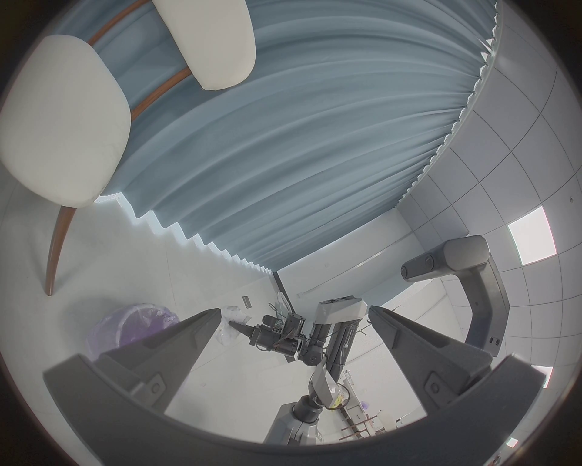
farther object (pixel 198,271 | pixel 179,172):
Pixel 198,271
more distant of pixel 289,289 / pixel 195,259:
Pixel 289,289
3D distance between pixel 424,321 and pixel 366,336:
119.7 centimeters
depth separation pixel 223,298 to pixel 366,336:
112.5 centimeters
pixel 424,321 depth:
209.6 centimeters
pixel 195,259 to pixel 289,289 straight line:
210.5 centimeters
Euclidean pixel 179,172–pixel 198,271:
64.7 centimeters
